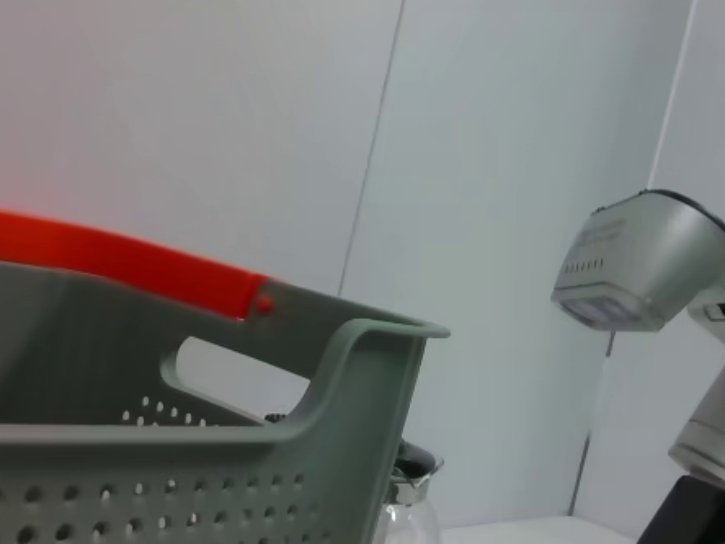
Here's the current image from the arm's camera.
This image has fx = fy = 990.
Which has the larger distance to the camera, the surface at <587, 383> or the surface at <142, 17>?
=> the surface at <587, 383>
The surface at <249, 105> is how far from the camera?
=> about 0.596 m
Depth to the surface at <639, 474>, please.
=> about 0.938 m
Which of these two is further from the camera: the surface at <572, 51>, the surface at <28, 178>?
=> the surface at <572, 51>
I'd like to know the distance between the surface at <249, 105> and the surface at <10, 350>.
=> about 0.199 m
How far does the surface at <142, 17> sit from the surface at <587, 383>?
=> about 0.580 m
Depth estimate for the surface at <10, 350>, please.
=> about 0.497 m
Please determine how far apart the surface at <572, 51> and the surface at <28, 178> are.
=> about 0.481 m
